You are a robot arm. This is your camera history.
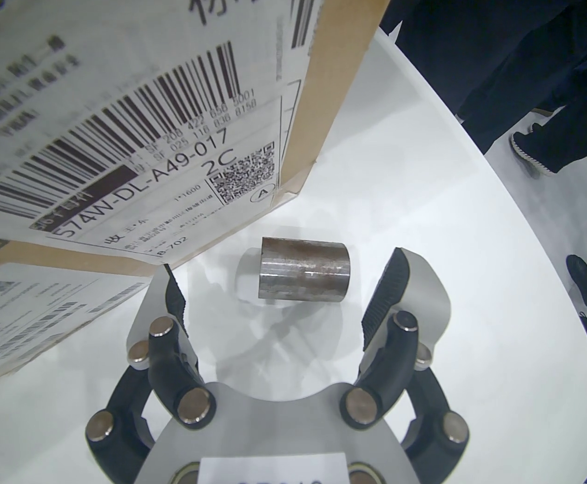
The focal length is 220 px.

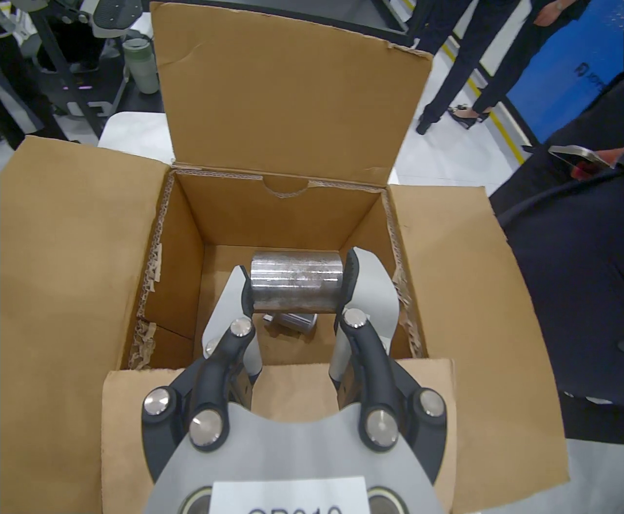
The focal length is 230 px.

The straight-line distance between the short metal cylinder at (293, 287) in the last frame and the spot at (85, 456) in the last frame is 16 cm.
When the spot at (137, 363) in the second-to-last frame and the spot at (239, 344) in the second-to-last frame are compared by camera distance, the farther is the spot at (239, 344) in the second-to-last frame.
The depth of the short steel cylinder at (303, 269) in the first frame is 13 cm.
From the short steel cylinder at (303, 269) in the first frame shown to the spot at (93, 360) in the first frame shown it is 14 cm.
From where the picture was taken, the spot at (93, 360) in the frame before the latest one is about 13 cm away.
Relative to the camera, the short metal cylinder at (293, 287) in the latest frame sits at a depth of 12 cm.
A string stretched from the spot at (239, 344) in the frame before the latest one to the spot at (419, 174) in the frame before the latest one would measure 19 cm.
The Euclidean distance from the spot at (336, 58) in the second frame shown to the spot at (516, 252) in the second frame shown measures 27 cm.
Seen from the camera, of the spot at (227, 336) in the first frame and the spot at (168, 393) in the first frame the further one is the spot at (227, 336) in the first frame.
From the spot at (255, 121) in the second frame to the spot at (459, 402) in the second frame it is 29 cm.
